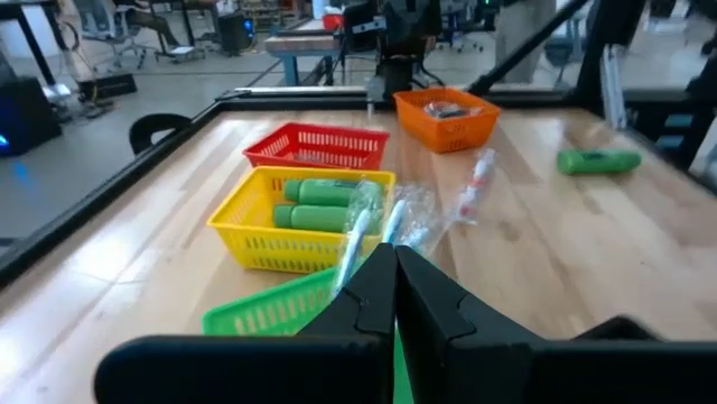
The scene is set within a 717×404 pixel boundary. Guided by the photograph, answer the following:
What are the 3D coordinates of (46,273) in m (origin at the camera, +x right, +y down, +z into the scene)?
(-0.349, 0.075, 0.398)

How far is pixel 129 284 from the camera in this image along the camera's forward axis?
14.88 inches

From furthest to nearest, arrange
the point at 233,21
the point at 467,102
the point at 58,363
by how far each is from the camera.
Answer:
the point at 233,21
the point at 467,102
the point at 58,363

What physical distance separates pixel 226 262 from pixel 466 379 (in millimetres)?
392

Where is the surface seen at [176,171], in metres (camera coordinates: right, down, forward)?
(-0.317, -0.059, 0.621)

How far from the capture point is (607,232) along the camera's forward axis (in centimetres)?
42.3

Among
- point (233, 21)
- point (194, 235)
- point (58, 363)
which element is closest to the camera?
point (58, 363)

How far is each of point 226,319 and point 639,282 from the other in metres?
0.382

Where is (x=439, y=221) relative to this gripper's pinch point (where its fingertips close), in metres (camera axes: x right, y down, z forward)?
(0.089, 0.001, 0.345)

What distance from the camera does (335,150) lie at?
58.0 centimetres

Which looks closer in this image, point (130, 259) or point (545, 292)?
point (545, 292)

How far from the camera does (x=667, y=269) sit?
0.365 metres

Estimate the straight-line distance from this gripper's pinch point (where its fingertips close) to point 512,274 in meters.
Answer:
0.302

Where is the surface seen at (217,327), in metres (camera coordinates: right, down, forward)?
(-0.102, 0.087, 0.258)

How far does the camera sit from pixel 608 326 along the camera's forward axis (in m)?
0.243

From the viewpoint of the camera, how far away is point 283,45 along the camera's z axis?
86.74 inches

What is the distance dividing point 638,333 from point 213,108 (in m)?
0.895

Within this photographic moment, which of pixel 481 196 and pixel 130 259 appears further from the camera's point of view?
pixel 481 196

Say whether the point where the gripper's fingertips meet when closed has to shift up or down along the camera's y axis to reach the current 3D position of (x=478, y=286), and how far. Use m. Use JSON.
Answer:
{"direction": "down", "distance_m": 0.061}

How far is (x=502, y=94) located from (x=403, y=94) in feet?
0.948

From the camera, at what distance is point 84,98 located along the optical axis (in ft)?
11.030

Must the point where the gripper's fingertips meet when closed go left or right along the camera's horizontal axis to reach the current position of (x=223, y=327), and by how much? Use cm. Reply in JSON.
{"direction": "left", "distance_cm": 10.9}

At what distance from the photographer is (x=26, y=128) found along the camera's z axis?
9.107 ft

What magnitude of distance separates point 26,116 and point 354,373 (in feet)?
12.531

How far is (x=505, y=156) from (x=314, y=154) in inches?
12.83

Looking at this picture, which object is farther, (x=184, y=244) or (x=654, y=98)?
(x=654, y=98)

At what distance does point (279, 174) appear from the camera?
1.476 ft
